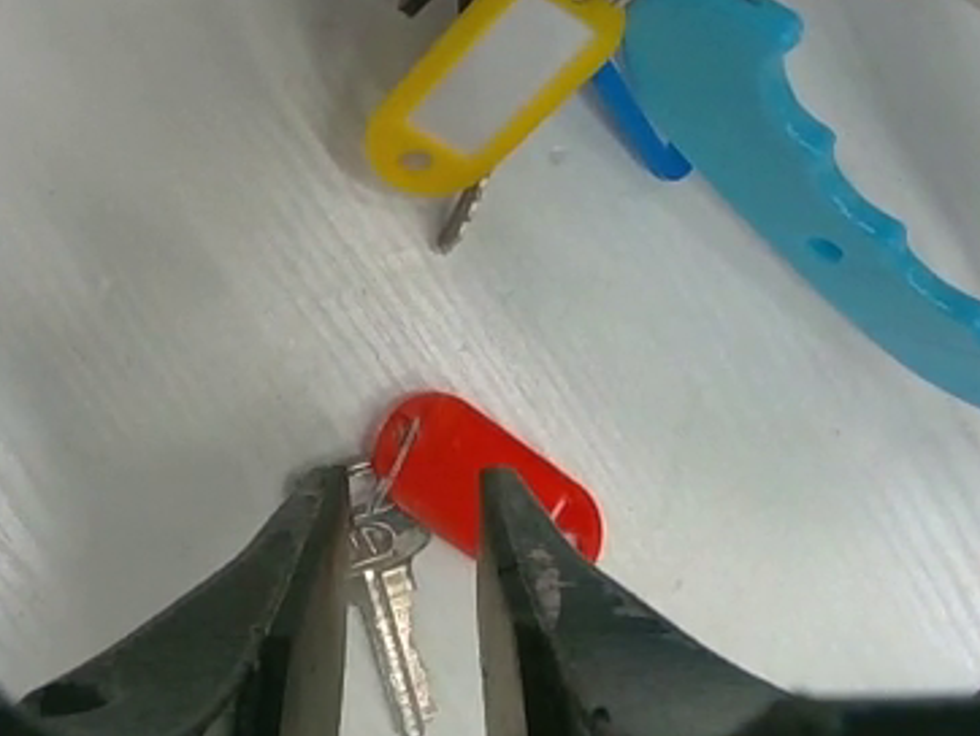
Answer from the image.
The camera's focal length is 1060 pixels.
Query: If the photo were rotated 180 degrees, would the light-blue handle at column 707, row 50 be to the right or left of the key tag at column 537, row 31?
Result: left
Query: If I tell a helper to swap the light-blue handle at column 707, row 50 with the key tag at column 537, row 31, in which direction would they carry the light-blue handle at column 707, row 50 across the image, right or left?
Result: left
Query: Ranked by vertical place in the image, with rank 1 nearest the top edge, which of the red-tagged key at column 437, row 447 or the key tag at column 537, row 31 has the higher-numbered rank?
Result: the red-tagged key
